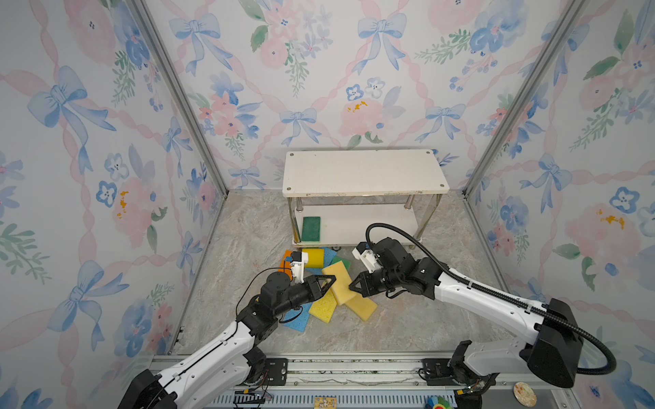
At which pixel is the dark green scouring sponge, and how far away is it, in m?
(311, 226), 0.997 m
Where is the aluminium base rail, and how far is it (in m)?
(291, 382), 0.745 m
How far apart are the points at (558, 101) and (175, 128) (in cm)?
125.2
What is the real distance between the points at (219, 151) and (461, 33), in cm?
97.4
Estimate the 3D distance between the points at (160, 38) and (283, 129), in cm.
45.1
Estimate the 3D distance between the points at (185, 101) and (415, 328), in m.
1.111
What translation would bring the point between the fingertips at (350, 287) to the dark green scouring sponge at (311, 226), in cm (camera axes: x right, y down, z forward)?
-13.5, -17.3, 23.4
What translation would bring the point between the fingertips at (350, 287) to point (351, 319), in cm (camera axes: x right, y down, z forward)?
1.3, 13.5, 9.4
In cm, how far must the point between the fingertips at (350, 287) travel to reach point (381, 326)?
20.6
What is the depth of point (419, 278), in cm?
55.2
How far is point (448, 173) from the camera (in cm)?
118.9
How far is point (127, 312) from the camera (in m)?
0.667
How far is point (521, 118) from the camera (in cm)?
93.0
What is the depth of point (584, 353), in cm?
68.7
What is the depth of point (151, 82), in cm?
77.2
